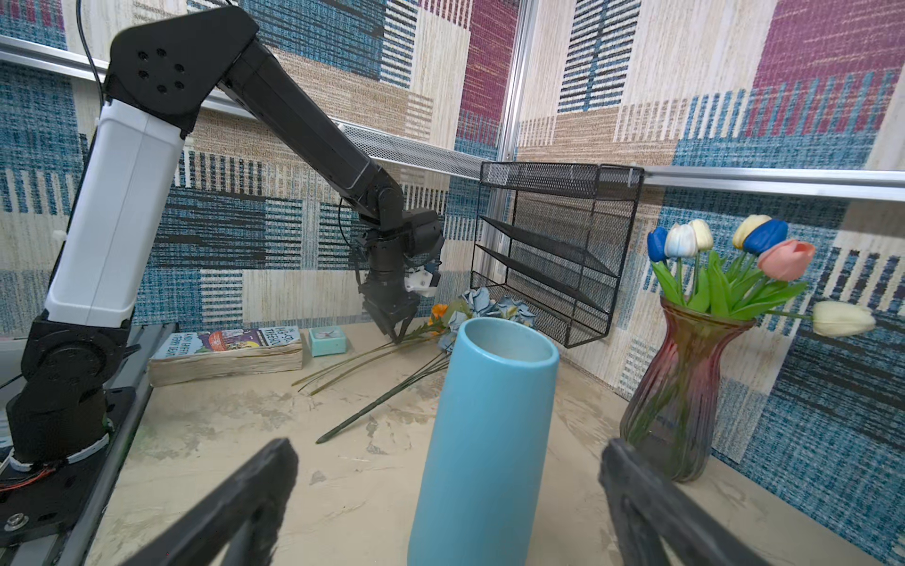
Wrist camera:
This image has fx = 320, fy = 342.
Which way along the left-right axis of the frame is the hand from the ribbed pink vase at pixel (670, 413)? Left.
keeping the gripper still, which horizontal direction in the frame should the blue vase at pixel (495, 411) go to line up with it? Left.
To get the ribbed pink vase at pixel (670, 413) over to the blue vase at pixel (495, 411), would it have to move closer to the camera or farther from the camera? Closer.
